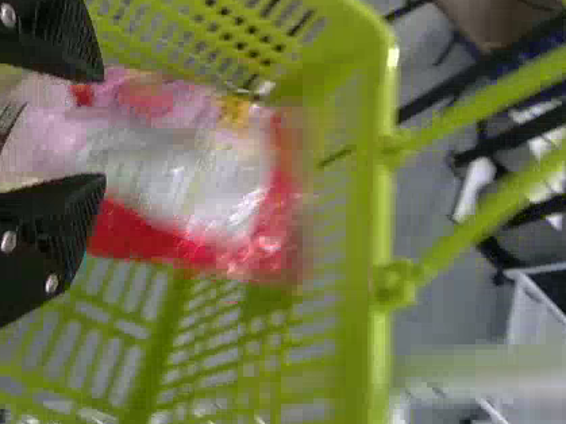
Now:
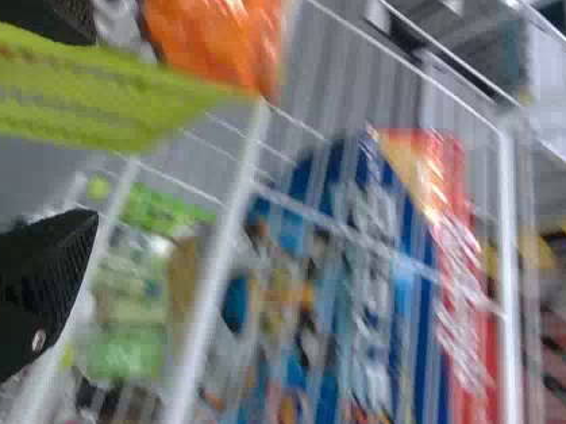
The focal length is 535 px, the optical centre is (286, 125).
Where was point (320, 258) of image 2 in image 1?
out of view
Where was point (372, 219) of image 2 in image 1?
out of view
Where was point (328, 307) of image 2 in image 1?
out of view
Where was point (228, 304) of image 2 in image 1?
out of view
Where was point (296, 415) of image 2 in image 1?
out of view
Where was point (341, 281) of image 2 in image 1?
out of view
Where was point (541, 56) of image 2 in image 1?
out of view
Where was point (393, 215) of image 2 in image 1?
out of view
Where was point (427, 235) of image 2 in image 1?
out of view
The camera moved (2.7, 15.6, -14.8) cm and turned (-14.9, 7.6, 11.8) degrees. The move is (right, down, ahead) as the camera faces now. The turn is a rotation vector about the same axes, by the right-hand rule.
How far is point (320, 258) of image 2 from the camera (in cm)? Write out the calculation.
Same point in image 1: out of view, so can't triangulate
Estimated depth: about 43.3 cm
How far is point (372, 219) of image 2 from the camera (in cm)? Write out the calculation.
Same point in image 1: out of view, so can't triangulate
Estimated depth: about 42.8 cm
